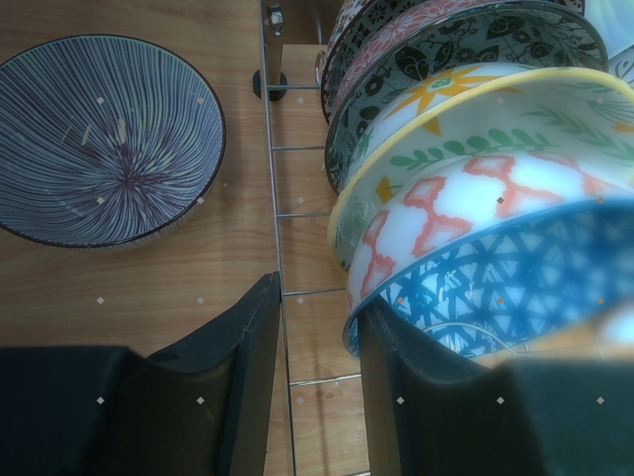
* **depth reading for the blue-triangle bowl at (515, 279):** 0.175 m
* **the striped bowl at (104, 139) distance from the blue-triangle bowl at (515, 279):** 0.228 m
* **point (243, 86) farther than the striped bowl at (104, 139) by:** 0.047 m
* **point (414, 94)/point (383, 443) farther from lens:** Point (414, 94)
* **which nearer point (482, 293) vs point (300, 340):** Point (482, 293)
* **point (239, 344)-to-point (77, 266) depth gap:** 0.125 m
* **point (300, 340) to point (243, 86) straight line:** 0.173 m
